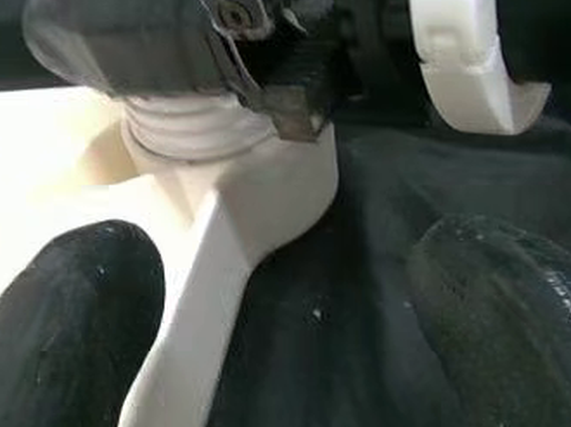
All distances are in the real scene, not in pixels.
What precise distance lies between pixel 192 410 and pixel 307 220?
7.1cm

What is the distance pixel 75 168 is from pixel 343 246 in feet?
0.285

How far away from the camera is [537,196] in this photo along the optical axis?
220 millimetres

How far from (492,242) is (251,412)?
0.112 meters

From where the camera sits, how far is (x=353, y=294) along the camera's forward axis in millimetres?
200

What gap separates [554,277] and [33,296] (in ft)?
0.175

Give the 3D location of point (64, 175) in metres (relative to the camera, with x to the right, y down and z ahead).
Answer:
(-0.070, -0.012, 0.216)

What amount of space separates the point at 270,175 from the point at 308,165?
0.014 meters

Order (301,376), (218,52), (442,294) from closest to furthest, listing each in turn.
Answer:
(442,294)
(218,52)
(301,376)

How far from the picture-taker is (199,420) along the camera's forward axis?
169 mm

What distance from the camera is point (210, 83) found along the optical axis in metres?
0.140

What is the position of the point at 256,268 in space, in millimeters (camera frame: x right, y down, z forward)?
(-9, 16, 209)

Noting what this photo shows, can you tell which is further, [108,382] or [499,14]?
[499,14]

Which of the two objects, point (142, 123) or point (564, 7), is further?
point (142, 123)

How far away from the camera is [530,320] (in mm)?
71

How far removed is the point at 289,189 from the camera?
0.202 meters

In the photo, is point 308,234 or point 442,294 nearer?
point 442,294

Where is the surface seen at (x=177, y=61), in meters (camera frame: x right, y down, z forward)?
(-0.022, -0.030, 0.138)

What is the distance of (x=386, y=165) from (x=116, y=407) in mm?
170

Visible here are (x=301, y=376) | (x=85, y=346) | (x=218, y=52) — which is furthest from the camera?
(x=301, y=376)

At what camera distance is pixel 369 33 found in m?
0.119

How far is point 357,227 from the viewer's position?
0.712 feet

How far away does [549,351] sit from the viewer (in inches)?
2.64
